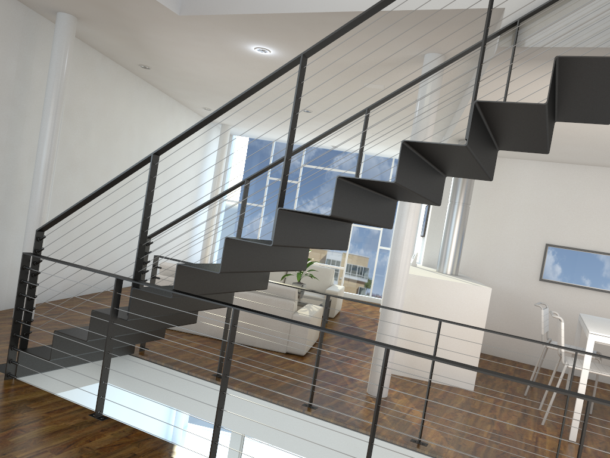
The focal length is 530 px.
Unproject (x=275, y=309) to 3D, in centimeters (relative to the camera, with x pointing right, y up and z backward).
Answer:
(-25, -56, -447)

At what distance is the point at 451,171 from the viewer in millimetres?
2661

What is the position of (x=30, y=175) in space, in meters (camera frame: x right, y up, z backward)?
(-2.29, 0.56, -4.40)

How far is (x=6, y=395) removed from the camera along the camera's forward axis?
8.84 ft

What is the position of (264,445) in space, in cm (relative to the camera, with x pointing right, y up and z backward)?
(-33, -164, -427)

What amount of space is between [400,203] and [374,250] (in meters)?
5.15

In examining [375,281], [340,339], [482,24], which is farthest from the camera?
[375,281]

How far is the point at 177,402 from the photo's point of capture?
142 inches

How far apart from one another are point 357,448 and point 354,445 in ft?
0.08

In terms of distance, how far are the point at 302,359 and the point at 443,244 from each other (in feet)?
6.47

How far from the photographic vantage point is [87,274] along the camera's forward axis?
5.50m

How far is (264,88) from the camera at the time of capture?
5.41 m

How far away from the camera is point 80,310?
479 cm

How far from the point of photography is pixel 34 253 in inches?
114

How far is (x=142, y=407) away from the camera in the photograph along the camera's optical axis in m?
7.24

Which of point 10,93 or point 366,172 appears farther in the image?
point 366,172

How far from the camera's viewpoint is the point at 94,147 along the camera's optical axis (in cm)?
523

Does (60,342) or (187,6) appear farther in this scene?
(187,6)

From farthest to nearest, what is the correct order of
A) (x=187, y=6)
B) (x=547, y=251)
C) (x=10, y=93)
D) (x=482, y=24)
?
(x=547, y=251), (x=10, y=93), (x=187, y=6), (x=482, y=24)

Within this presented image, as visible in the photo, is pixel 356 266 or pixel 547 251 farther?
pixel 356 266

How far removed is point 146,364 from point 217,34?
2474 mm

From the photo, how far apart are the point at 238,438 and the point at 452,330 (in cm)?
197

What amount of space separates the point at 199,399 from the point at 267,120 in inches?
180
